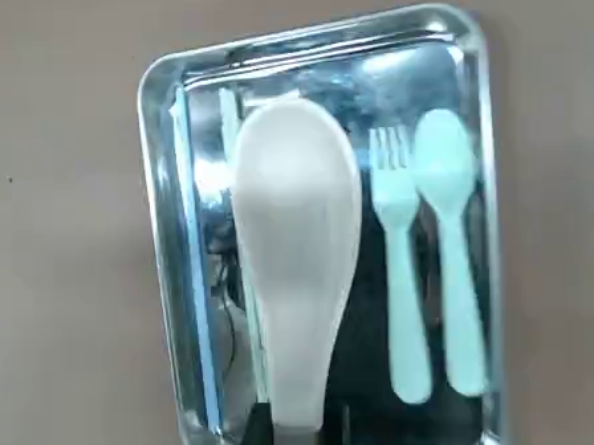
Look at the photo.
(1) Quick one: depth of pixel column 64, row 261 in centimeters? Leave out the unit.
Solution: 38.7
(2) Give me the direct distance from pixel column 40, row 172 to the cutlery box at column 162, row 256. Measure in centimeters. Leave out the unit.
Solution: 13.0
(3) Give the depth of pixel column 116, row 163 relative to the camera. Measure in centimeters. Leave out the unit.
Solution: 36.2
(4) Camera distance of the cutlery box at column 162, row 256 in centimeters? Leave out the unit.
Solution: 32.9
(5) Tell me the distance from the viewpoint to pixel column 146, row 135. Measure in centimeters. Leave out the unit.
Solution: 32.4
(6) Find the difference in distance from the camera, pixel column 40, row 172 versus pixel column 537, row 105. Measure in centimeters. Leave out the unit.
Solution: 12.6
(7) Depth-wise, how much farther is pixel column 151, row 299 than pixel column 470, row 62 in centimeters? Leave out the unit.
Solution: 9.7
